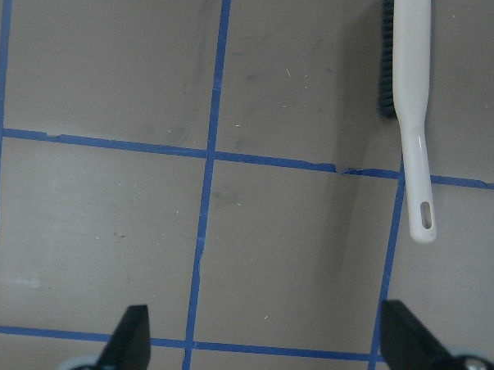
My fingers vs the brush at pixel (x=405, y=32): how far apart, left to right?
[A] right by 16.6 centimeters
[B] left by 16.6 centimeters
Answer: [A]
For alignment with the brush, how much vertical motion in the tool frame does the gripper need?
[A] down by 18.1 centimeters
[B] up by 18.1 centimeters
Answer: [B]
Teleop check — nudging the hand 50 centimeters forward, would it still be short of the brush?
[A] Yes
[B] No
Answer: [B]
